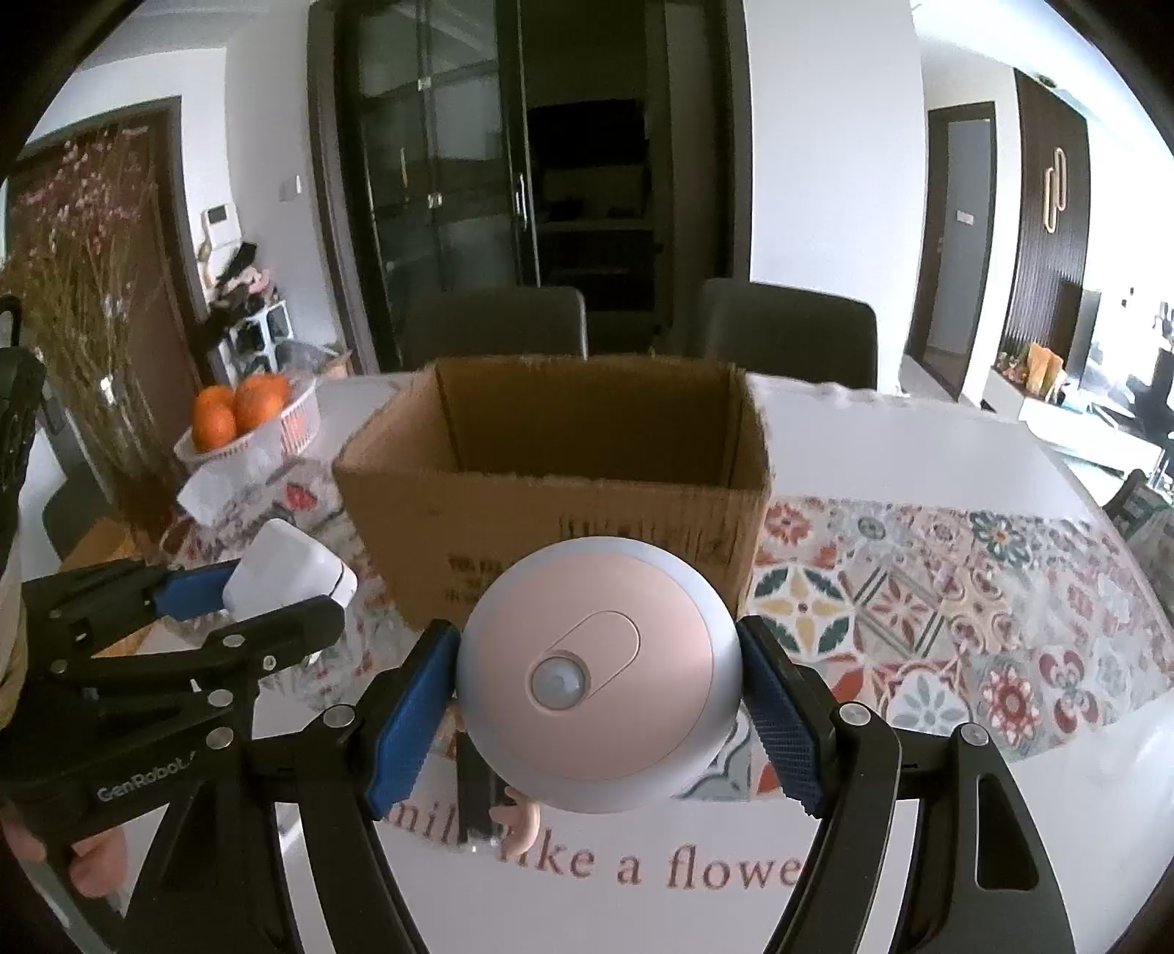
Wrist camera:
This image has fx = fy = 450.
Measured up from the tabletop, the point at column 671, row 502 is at 14.5 centimetres.
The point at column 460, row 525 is 12.0 centimetres above the tabletop.
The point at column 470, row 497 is 13.9 centimetres above the tabletop.
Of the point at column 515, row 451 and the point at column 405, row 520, the point at column 515, row 451 is lower.
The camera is 26.5 centimetres above the tabletop.
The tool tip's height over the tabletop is 15.5 centimetres.
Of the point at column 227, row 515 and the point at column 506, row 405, the point at column 506, row 405 is higher.
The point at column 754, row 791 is 0.0 centimetres above the tabletop.
